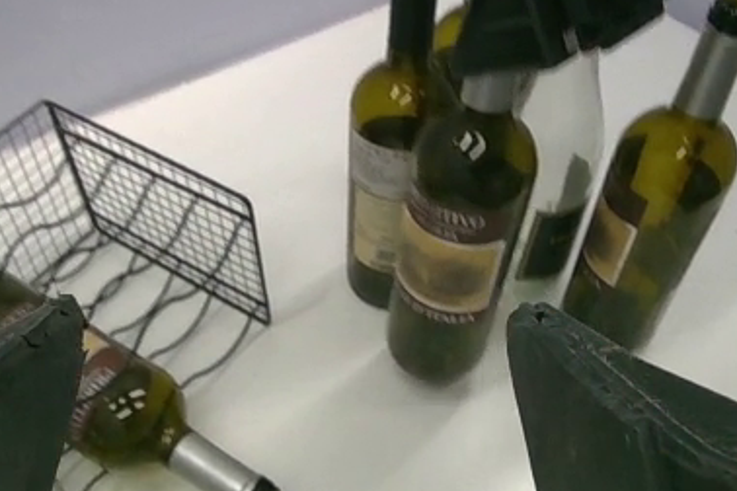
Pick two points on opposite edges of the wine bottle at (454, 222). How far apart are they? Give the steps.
Physical span ≈ 6.6 cm
Edges: (405, 208), (513, 239)
Span in the image = √((513 - 405)² + (239 - 208)²) = 112 px
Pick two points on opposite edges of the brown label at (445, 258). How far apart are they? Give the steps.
Physical span ≈ 6.0 cm
Edges: (401, 250), (501, 268)
Span in the image = √((501 - 401)² + (268 - 250)²) = 102 px
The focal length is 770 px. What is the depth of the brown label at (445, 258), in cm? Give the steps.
Distance from the camera = focal length · physical span / span in the image = 770 · 6.0 / 102 = 45.3 cm
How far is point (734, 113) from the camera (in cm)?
79.3
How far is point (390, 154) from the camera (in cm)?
49.9
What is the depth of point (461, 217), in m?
0.422
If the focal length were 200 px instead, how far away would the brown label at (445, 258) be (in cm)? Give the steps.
Distance from the camera = focal length · physical span / span in the image = 200 · 6.0 / 102 = 11.8 cm
